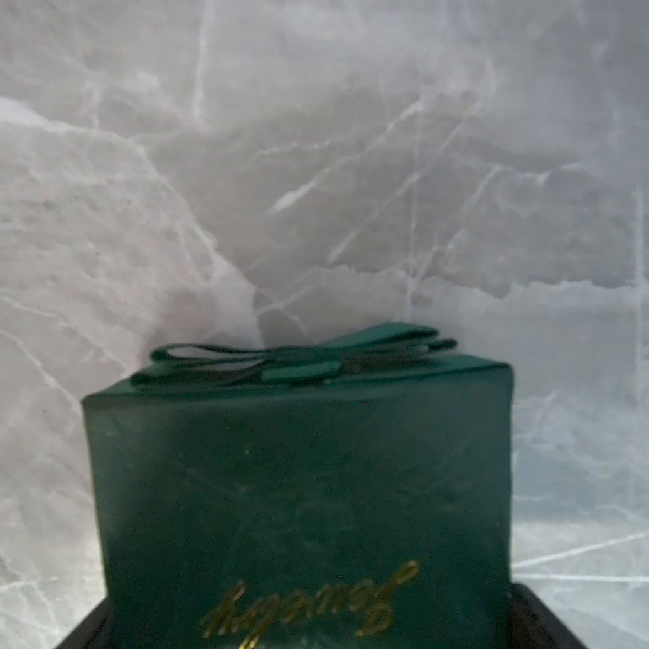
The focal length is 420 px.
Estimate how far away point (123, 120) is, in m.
0.093
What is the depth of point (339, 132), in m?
0.096
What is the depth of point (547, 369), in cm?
10.8
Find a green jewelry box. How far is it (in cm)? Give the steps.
Position in the image: (303, 477)
Endpoints: (101, 539), (509, 538)
Span in pixels = √((509 − 101)² + (539 − 538)²) = 408 px
True span ≈ 8.1 cm
Depth = focal length × true span / span in pixels = 420 × 8.1 / 408 = 8.3 cm
